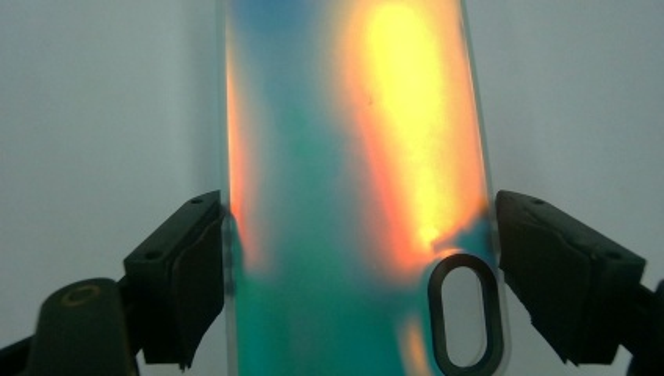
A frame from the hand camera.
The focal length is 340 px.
the spot at pixel column 530, row 231 camera range: 80 millimetres
the iridescent card near column 353, row 195 camera range: 89 millimetres
the spot at pixel column 147, row 160 z-depth: 124 millimetres
true distance the iridescent card near column 353, row 195 to the spot at pixel column 162, row 284: 48 millimetres
the spot at pixel column 82, row 69 to the spot at pixel column 207, row 85 dist: 46 millimetres
depth diff the spot at pixel column 207, row 85 - the spot at pixel column 310, row 39: 34 millimetres
the spot at pixel column 162, row 284 distance to camera: 62 millimetres
camera range to the spot at pixel column 82, row 69: 125 millimetres
